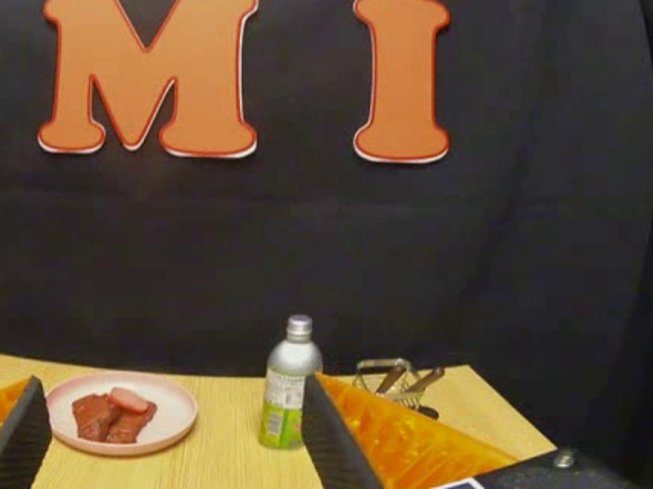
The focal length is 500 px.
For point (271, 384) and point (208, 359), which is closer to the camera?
point (271, 384)

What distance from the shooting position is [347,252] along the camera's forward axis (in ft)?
2.694

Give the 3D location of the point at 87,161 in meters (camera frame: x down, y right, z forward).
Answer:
(-0.154, -0.388, 0.745)

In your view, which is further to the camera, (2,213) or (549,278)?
(549,278)

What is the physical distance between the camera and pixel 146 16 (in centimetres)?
70.7

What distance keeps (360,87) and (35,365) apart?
725 millimetres

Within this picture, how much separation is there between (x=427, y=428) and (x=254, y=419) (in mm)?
535

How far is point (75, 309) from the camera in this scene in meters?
0.793

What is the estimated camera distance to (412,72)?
781 millimetres

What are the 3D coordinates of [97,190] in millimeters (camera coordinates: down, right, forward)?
(-98, -373, 756)

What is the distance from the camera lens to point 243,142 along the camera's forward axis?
762 millimetres

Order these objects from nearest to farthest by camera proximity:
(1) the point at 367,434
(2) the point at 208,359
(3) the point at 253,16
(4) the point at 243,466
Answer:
(1) the point at 367,434, (4) the point at 243,466, (3) the point at 253,16, (2) the point at 208,359

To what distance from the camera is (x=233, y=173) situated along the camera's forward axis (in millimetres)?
773

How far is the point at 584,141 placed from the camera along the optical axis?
840 millimetres

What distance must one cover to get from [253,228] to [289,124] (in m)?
0.198

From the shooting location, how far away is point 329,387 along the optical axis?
0.478 feet

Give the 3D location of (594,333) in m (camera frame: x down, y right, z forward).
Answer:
(0.224, 0.568, 0.923)

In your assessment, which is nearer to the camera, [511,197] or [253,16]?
[253,16]

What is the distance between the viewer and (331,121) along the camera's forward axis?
2.545ft

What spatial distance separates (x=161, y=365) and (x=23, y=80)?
632 millimetres

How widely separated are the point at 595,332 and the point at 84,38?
45.75 inches

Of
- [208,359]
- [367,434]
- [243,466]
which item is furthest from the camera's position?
[208,359]

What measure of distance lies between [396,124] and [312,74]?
165 mm
